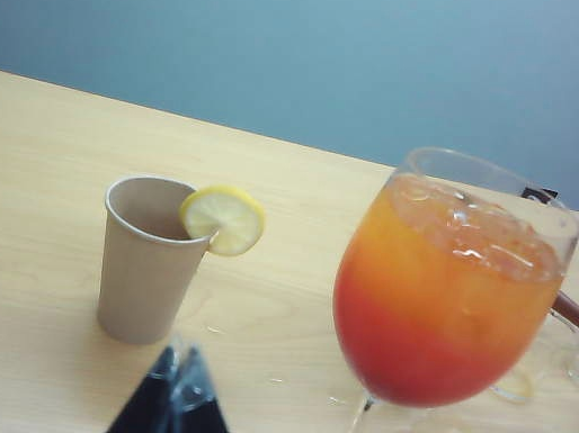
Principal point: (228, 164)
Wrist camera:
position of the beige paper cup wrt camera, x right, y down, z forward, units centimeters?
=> -4.4, 5.6, 29.9
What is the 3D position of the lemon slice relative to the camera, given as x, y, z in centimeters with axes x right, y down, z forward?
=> -0.2, 3.0, 31.3
